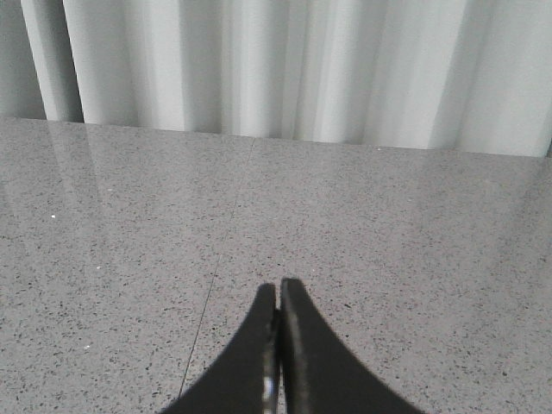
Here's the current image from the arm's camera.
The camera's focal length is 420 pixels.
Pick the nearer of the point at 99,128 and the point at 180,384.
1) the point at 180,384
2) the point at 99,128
1

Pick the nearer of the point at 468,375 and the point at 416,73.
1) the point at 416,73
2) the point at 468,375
2

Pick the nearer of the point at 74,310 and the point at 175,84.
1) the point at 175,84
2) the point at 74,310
2

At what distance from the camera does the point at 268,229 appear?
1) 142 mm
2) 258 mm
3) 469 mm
3

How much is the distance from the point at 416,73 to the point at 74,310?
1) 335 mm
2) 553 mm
2

